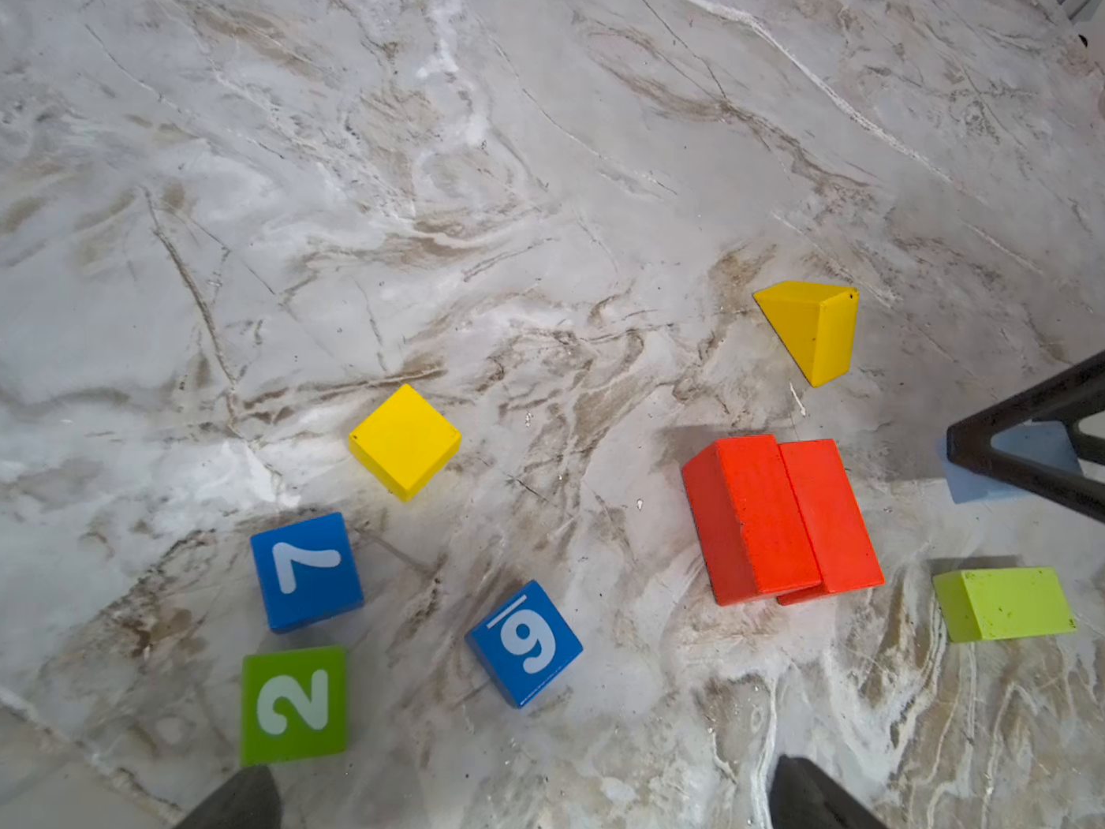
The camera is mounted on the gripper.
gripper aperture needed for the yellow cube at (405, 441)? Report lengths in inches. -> 1.3in
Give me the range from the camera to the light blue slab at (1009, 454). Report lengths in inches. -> 8.2in
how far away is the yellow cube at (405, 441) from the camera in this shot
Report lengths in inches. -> 7.8in
